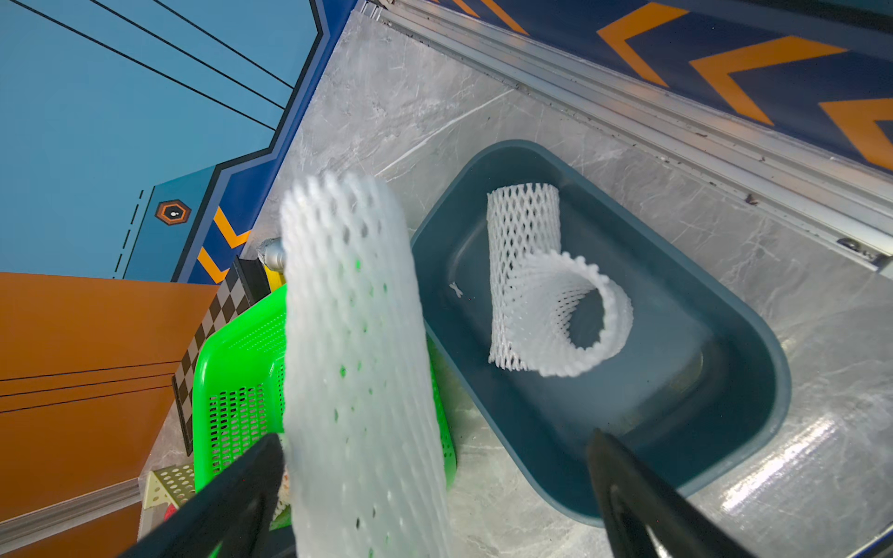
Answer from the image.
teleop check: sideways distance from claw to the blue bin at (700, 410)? right by 7 in
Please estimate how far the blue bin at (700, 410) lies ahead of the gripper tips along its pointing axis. 4 in
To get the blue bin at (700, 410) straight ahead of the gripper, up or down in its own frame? down
